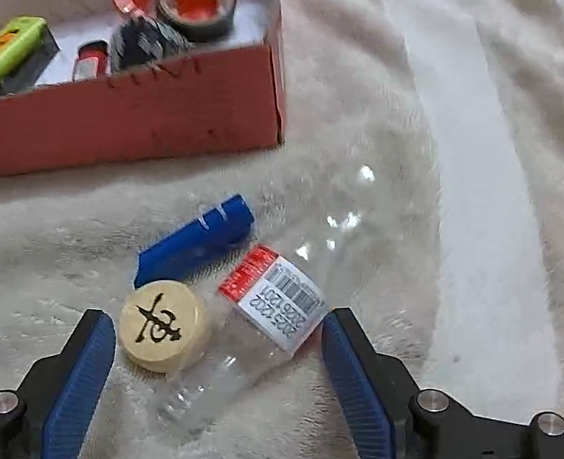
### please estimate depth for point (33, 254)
15.8 centimetres.

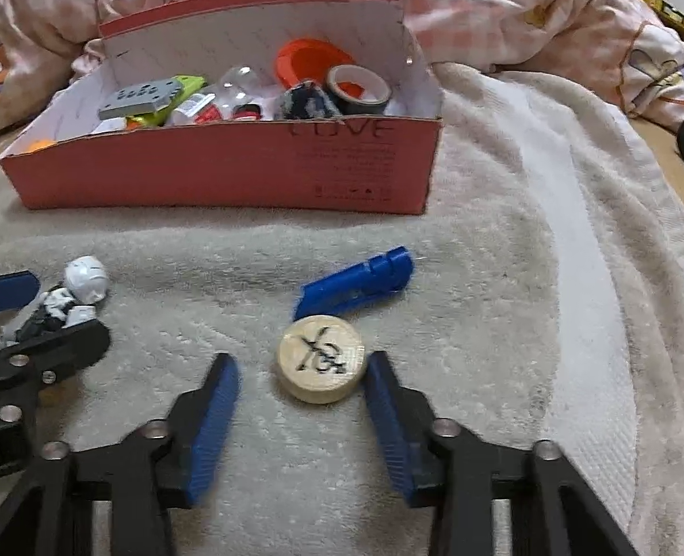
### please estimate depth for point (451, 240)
14.6 centimetres.

